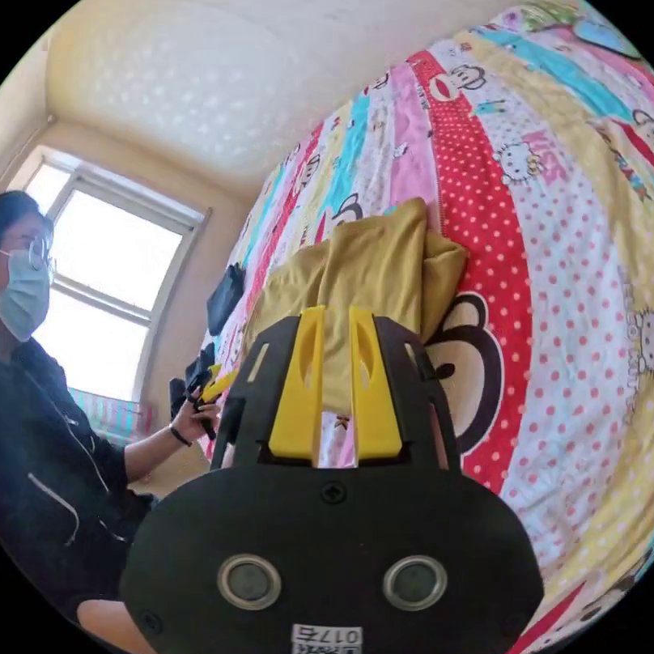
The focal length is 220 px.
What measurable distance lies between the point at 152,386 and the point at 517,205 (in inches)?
71.64

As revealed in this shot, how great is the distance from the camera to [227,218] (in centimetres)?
155.8

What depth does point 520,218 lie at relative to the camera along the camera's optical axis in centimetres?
17.0

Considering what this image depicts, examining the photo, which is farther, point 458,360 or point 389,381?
point 458,360

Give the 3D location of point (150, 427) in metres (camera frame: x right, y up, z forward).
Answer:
(-1.205, -0.699, 1.175)

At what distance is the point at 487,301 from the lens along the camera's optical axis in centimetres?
19.0

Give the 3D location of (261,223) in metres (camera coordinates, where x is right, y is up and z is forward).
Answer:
(-0.318, 0.496, 0.998)

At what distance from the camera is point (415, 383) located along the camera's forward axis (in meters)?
0.077

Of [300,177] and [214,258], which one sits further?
[214,258]

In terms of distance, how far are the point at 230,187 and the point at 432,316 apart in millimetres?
1895

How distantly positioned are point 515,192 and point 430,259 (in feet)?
0.458

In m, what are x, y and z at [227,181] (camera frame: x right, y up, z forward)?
(-0.787, 1.118, 1.435)

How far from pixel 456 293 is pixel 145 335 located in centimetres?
183.9

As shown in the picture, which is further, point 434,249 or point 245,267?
point 245,267

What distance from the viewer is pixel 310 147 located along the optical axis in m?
0.850

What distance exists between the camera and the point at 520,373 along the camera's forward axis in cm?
14.9

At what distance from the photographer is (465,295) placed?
8.33 inches

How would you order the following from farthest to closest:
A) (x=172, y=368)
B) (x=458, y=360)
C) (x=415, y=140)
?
(x=172, y=368) → (x=415, y=140) → (x=458, y=360)

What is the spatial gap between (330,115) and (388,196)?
3.147ft

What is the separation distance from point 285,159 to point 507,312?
1475 millimetres

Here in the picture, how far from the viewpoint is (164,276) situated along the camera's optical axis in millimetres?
1446

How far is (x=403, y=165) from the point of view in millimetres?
349

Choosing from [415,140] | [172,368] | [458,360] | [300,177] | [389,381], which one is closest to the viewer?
[389,381]
